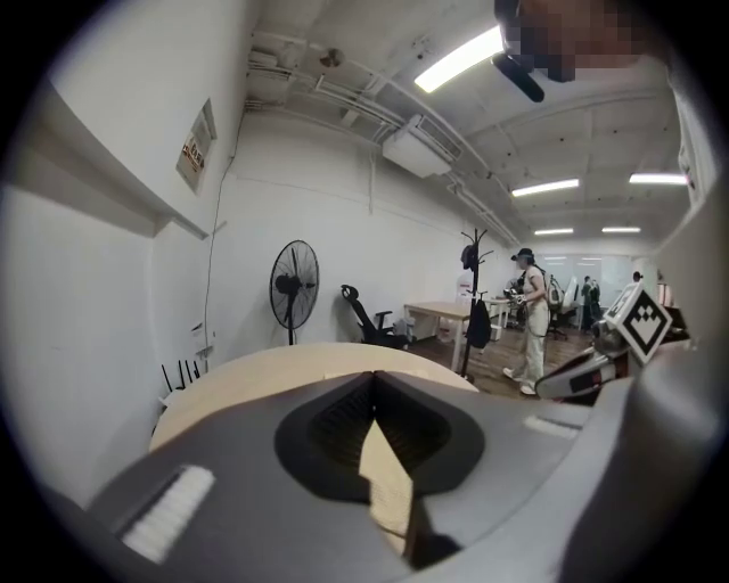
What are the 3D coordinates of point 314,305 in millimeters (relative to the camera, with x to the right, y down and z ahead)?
(-572, 181, 1742)

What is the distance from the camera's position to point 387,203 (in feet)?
7.71

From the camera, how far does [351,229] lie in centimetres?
206.6

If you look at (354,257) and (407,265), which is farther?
(407,265)

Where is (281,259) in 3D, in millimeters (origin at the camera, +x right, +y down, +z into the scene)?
(-632, -214, 1149)

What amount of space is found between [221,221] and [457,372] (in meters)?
3.08

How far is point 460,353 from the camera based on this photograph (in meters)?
2.46

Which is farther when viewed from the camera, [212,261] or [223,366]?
[212,261]

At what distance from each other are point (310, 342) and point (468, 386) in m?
1.72

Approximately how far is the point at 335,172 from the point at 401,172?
1.19m

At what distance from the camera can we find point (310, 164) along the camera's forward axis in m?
1.71

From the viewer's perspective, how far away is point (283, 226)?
162.4 centimetres

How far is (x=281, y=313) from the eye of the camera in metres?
1.22

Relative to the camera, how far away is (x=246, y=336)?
1.47 metres

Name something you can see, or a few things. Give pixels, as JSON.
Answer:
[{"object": "person", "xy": [530, 326]}]

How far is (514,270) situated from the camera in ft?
16.55

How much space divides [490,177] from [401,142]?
5.075 feet

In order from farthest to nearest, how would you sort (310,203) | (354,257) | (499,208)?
(499,208)
(354,257)
(310,203)
